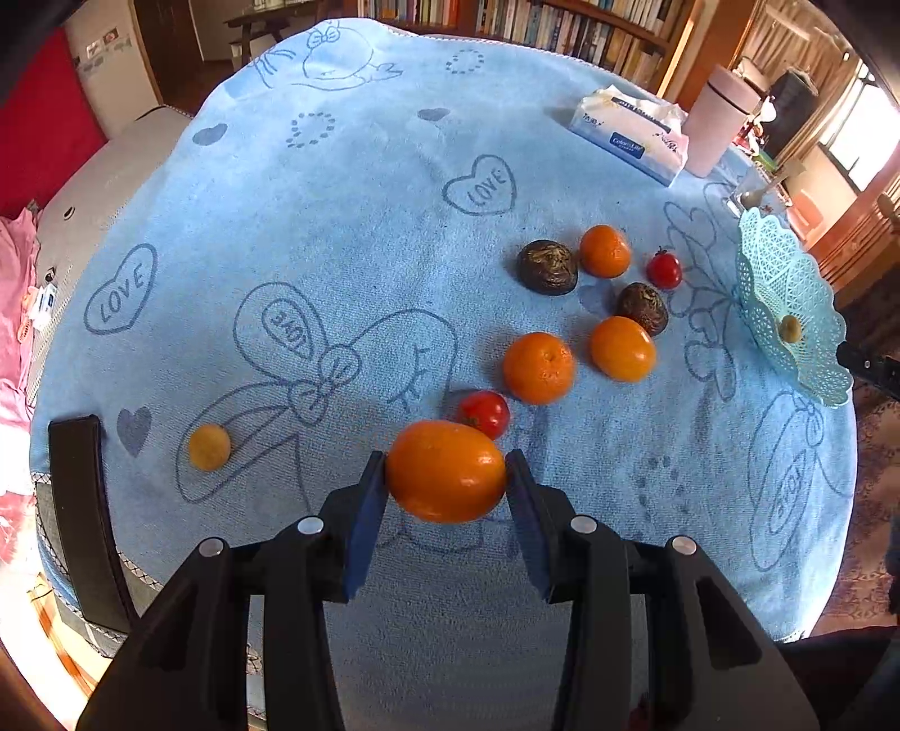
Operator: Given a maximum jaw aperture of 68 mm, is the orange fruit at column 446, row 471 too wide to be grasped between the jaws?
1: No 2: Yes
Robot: 1
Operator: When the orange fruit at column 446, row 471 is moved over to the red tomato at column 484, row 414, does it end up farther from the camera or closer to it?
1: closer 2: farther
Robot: 2
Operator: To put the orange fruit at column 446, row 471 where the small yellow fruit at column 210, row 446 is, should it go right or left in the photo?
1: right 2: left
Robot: 2
